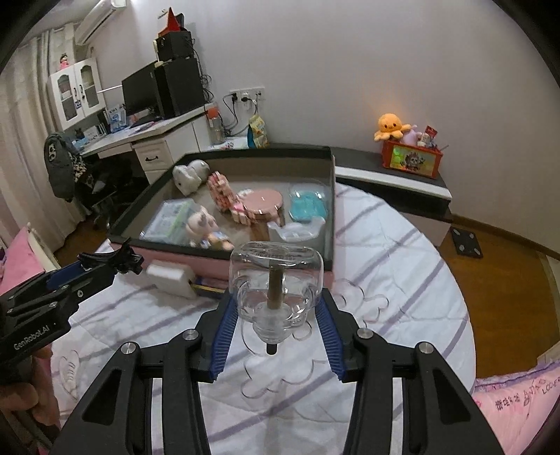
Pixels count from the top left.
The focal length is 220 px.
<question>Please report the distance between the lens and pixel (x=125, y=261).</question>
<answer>14.3 centimetres</answer>
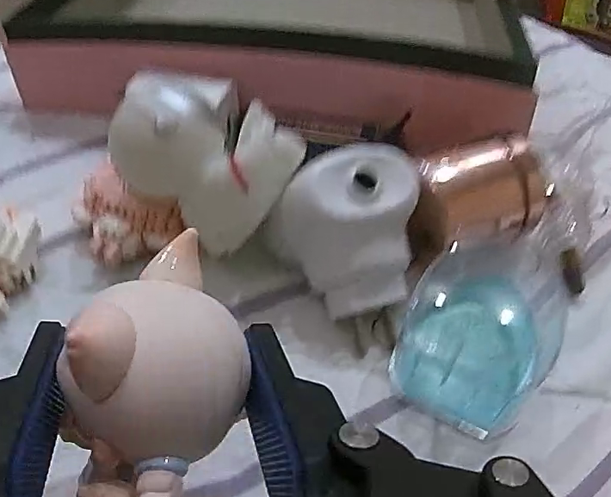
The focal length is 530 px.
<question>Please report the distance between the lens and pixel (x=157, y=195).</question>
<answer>19.1 centimetres</answer>
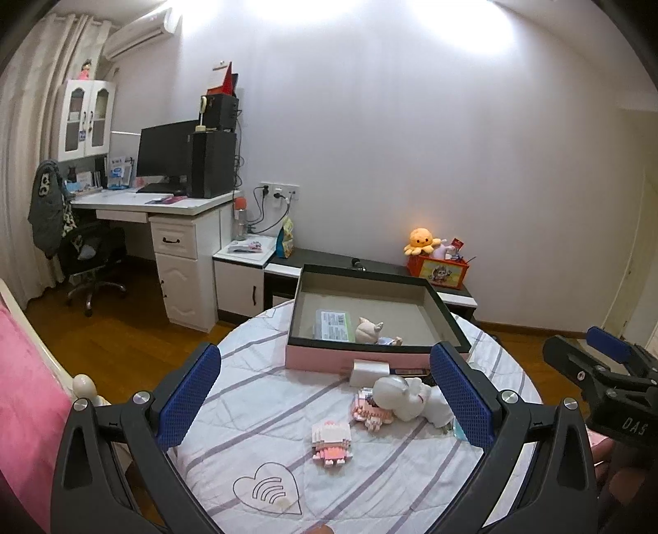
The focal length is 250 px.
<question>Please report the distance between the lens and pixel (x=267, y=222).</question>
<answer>154.6 centimetres</answer>
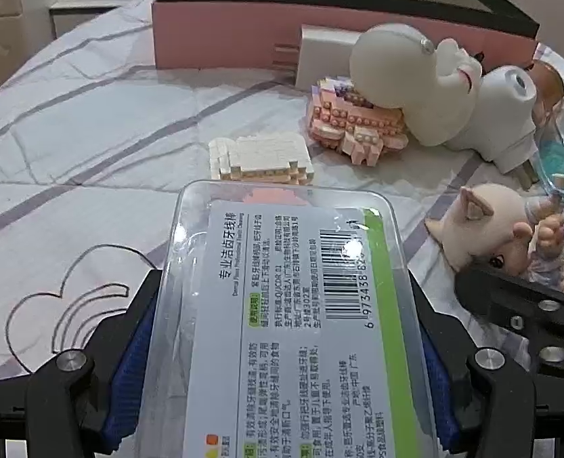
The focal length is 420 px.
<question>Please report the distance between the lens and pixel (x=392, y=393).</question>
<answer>7.9 centimetres</answer>
